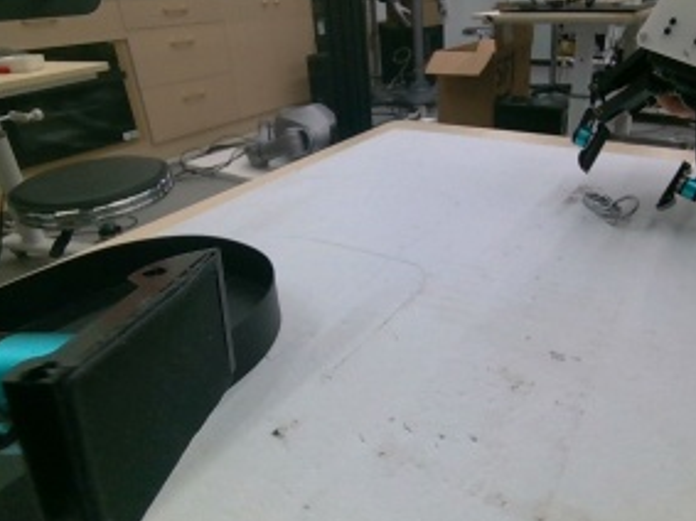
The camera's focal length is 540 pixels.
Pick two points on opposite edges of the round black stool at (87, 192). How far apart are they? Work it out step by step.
True span ≈ 30.7 cm
Edge pixels: (30, 224), (150, 157)
Apparent span = √((150 − 30)² + (224 − 157)²) = 137 px
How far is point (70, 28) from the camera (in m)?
2.291
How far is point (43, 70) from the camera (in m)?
1.398
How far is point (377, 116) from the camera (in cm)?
335.8
